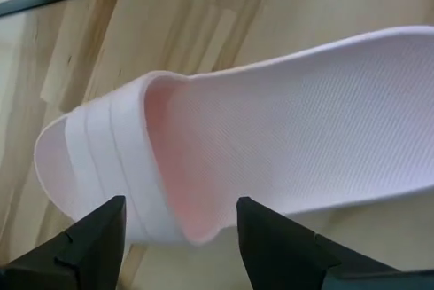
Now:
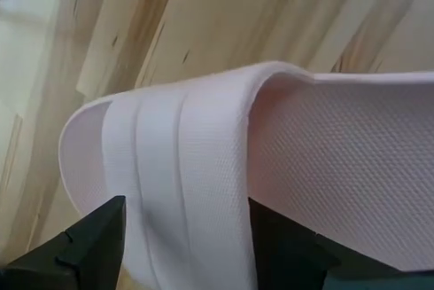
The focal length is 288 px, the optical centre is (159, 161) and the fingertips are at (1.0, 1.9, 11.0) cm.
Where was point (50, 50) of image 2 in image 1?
[17, 67]
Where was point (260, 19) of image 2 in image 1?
[167, 39]
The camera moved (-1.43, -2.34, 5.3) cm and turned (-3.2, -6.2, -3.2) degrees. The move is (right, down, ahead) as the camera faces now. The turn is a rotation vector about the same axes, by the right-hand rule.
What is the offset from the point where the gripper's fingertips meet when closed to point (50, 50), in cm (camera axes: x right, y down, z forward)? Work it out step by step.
In image 1: (17, 67)
Lens distortion: small
Without the rotation = (17, 67) rotated by (3.2, 6.2, 3.2) degrees = (57, 47)
Parallax in x = 57 - 50 = 7 px, too small to triangulate
Depth by eye: about 20.1 cm
Right of the camera = (x - centre x) * depth / focal length = (50 - 159) * 20.1 / 288 = -7.6 cm
Down from the camera = (y - centre y) * depth / focal length = (50 - 161) * 20.1 / 288 = -7.7 cm
From the fingertips = (right, down, depth) - fingertips = (-7.6, -7.7, 20.1) - (1.0, 1.9, 11.0) = (-8.6, -9.6, 9.1) cm
Between the fingers? no
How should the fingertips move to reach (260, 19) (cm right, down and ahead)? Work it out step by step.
In image 1: (167, 39)
Lens distortion: small
Without the rotation = (167, 39) rotated by (3.2, 6.2, 3.2) degrees = (207, 20)
Parallax in x = 207 - 260 = -53 px
Pixels from centre = 207 - 159 = 48 px
Depth = (focal length * move right - pixels from centre * move ahead) / parallax = (288 * (-1.43) - 48 * 5.3) / (-53) = (-411.84 - 254.4) / (-53) = -666.24 / (-53) = 12.6 cm
Right of the camera = (x - centre x) * depth / focal length = (260 - 159) * 12.6 / 288 = 4.4 cm
Down from the camera = (y - centre y) * depth / focal length = (19 - 161) * 12.6 / 288 = -6.2 cm
From the fingertips = (right, down, depth) - fingertips = (4.4, -6.2, 12.6) - (1.0, 1.9, 11.0) = (3.4, -8.1, 1.6) cm
Between the fingers? no
